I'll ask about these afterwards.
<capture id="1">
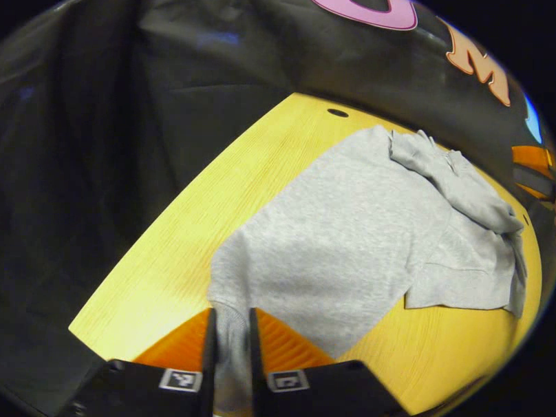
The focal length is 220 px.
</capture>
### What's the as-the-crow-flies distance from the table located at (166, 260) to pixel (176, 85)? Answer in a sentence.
distance from the table located at (166, 260) to pixel (176, 85) is roughly 53.9 centimetres

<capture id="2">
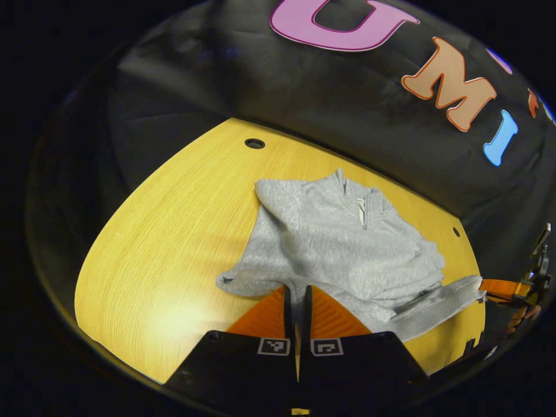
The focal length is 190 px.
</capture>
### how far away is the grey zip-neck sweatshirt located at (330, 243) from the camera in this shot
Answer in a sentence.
Along the camera's viewing axis, the grey zip-neck sweatshirt located at (330, 243) is 24.6 centimetres out.

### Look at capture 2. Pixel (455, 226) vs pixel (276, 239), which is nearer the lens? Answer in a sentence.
Of pixel (455, 226) and pixel (276, 239), the one in front from the camera's view is pixel (276, 239).

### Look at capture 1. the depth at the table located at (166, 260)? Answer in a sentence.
Along the camera's viewing axis, the table located at (166, 260) is 16.4 centimetres out.

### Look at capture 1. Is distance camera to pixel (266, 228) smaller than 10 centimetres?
No.

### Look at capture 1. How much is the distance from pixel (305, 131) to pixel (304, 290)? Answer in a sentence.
As the crow flies, pixel (305, 131) to pixel (304, 290) is 32.1 centimetres.

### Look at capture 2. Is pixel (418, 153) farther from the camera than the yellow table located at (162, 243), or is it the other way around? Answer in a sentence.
Checking pixel (418, 153) against the yellow table located at (162, 243), the farther from the camera turns out to be pixel (418, 153).

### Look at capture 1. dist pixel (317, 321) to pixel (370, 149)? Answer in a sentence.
The Euclidean distance from pixel (317, 321) to pixel (370, 149) measures 31.0 centimetres.

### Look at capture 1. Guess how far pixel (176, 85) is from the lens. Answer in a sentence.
From where the picture was taken, pixel (176, 85) is about 45.1 centimetres away.

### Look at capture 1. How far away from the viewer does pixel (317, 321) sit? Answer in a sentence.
Pixel (317, 321) has a depth from the camera of 13.5 centimetres.

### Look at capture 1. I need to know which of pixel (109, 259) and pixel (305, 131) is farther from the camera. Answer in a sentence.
Looking at pixel (109, 259) and pixel (305, 131), the one further back is pixel (109, 259).

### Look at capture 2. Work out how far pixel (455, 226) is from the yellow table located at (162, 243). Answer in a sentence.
The 3D distance between pixel (455, 226) and the yellow table located at (162, 243) comes to 93.7 centimetres.

